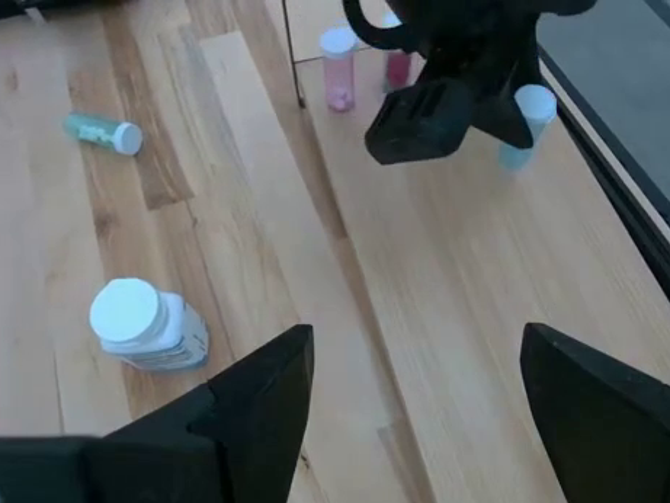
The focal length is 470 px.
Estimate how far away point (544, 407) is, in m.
0.093
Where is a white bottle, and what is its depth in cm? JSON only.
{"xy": [148, 327], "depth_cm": 26.9}
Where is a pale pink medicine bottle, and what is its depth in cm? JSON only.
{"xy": [339, 38], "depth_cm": 34.3}
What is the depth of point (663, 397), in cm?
6.9
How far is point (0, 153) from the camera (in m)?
0.416
